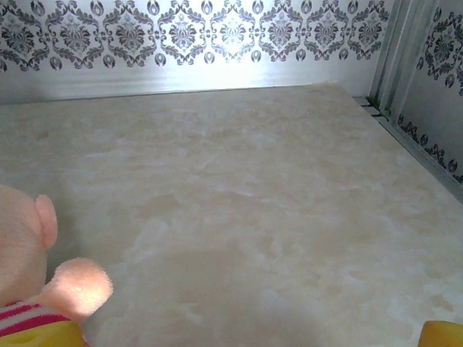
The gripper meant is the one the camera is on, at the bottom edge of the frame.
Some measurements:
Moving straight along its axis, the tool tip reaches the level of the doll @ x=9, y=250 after 0.063 m.
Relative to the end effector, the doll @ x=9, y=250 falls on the left.
